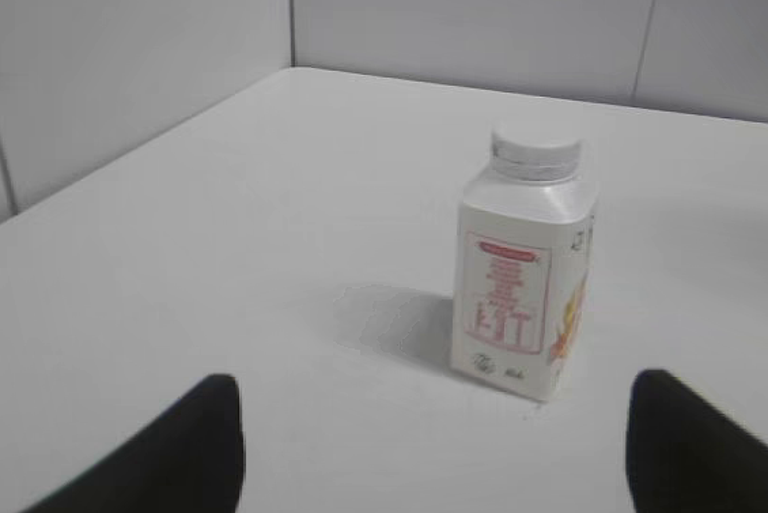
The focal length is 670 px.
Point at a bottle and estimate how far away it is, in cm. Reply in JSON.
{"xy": [525, 267], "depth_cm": 33.5}
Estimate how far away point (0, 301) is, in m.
0.426
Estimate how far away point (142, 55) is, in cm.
63.3
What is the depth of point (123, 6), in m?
0.601
